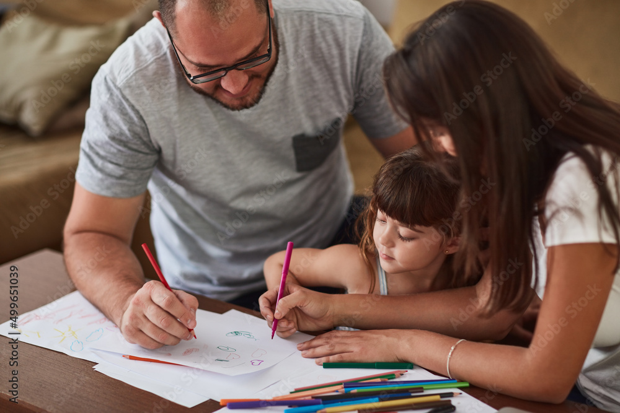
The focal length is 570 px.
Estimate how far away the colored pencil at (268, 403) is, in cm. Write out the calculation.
Opposite edges: (226, 405), (321, 401)
Real span across the line of sight ≈ 13.7 cm
Apparent span = √((321 − 226)² + (405 − 401)²) = 95 px
Distance = focal length × real span ÷ apparent span = 570 × 13.7 ÷ 95 = 82.2 cm
